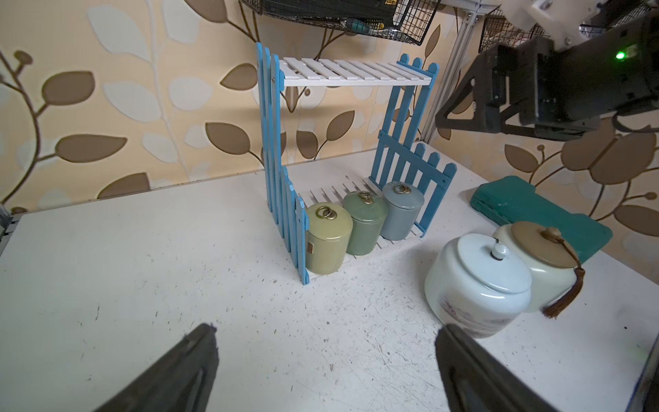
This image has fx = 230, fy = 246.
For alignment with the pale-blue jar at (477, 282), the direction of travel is right.
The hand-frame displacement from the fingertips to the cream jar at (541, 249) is 0.342 m to the right, 0.139 m down and 0.236 m forward.
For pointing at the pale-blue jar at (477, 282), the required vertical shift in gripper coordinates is down.
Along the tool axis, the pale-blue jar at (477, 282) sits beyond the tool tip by 0.168 m.
